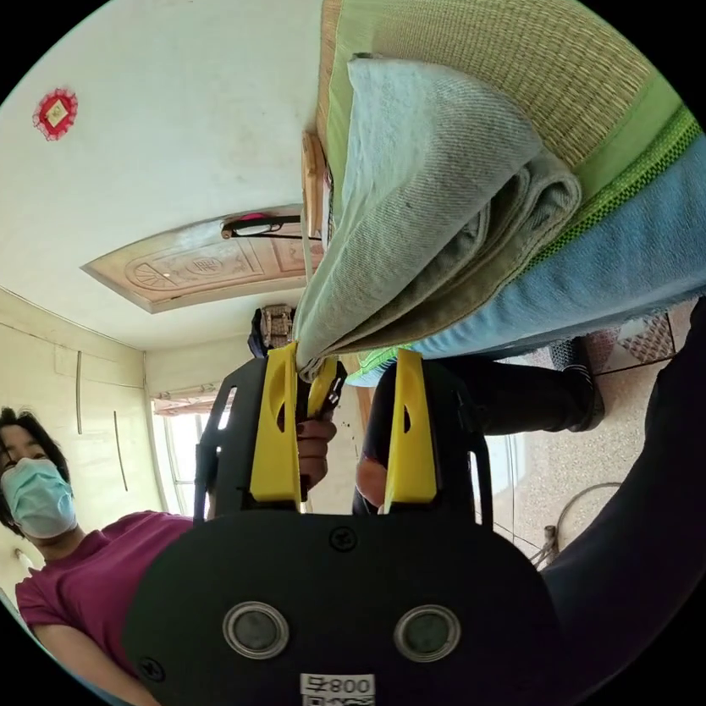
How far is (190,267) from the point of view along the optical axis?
1.618 meters

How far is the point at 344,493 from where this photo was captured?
3050 millimetres

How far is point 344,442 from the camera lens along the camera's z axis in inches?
124.80

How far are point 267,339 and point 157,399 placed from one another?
2.395 meters

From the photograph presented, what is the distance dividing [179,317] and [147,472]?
2662 millimetres

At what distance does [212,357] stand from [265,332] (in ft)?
4.604

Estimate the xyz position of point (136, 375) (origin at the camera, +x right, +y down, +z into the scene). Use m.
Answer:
(-3.380, 0.337, 2.768)

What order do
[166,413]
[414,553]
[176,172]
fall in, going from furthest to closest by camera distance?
[166,413] > [176,172] > [414,553]

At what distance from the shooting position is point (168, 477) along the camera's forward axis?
9.706 ft

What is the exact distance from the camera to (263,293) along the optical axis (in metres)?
2.272

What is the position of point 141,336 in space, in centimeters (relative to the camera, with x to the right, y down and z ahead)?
(-289.5, -24.1, 247.7)

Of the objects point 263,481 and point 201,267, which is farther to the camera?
point 201,267

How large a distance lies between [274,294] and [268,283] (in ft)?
0.425

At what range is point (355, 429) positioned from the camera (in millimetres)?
3204

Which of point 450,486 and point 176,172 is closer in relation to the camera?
point 450,486

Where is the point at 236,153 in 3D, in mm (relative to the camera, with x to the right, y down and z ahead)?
(-526, -921, 784)

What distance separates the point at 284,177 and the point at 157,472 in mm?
4468

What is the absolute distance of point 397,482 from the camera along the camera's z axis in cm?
6.3

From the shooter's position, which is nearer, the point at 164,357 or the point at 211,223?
the point at 211,223

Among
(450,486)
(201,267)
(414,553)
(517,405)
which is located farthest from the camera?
(201,267)

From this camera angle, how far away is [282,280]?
2289mm

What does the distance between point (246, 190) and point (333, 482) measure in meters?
3.399

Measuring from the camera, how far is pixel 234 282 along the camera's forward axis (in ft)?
6.875
